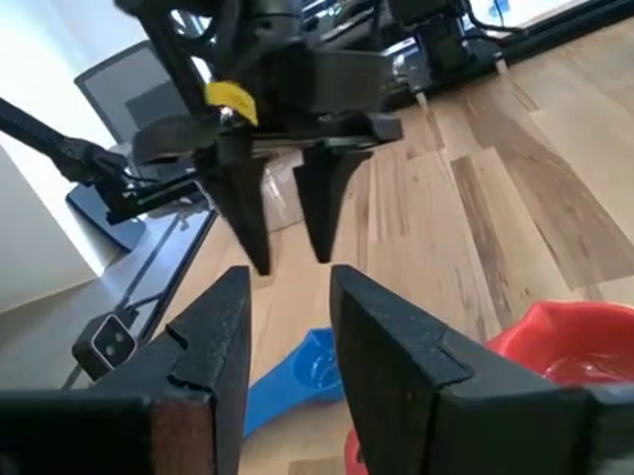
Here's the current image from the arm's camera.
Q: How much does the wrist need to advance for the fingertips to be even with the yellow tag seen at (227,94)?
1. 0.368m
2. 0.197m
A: 2
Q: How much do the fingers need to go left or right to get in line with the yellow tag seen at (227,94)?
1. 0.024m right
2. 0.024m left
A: 2
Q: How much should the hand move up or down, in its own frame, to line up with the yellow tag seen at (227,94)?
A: 0.013m up
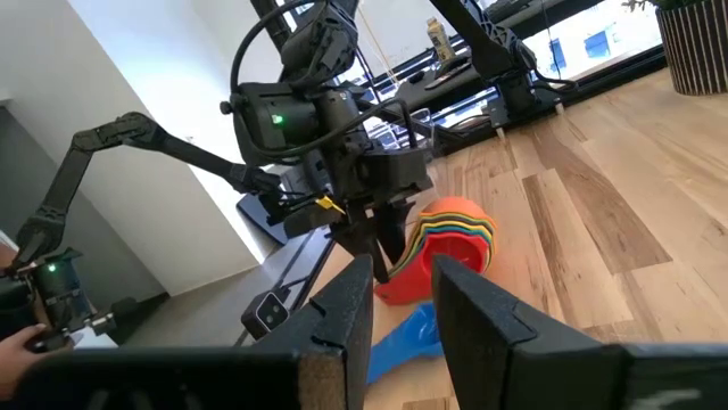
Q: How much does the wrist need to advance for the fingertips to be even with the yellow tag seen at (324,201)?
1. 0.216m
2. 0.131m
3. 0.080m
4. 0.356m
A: 1
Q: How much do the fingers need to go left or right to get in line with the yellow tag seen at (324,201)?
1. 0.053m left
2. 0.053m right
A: 1
